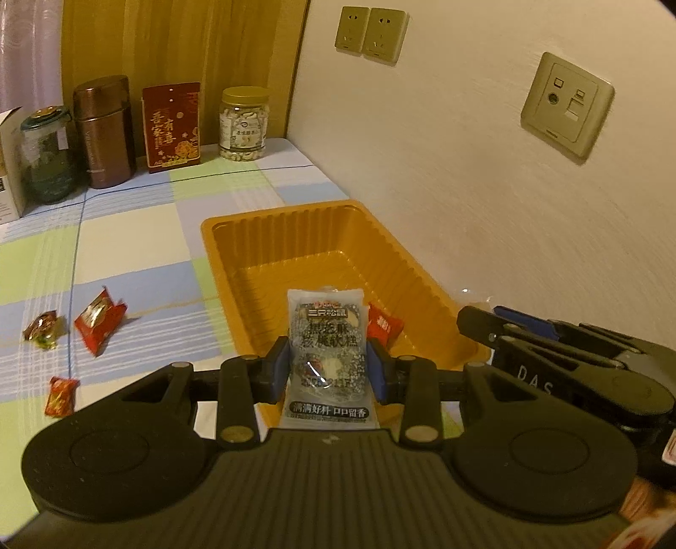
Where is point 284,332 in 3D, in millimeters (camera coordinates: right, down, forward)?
(-47, 69, 327)

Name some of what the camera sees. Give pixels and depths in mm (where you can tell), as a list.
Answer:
- red packet (99,322): 259 mm
- table (126,237): 388 mm
- grey sesame-walnut cake packet (325,338): 150 mm
- brown sweet (44,329)
- orange plastic tray (269,228): 376 mm
- small red sweet (61,395)

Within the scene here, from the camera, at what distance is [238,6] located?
0.44 meters

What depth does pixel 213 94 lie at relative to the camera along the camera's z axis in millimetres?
558

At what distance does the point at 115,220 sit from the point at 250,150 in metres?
0.30

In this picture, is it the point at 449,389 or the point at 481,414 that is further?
the point at 449,389

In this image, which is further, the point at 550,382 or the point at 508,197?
the point at 508,197

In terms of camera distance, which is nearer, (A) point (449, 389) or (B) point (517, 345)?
(A) point (449, 389)

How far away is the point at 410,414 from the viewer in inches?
2.70

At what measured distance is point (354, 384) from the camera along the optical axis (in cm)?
13.8

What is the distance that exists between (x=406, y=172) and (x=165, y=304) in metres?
0.36

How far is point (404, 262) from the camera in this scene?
0.35 metres

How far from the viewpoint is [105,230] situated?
39.0 centimetres

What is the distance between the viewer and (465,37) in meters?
0.28

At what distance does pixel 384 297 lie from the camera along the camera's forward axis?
14.98 inches

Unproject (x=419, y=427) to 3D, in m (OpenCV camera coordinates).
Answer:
(0.021, 0.036, 0.063)

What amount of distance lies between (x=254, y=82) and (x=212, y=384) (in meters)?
0.67

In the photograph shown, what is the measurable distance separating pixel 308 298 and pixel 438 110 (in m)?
0.33
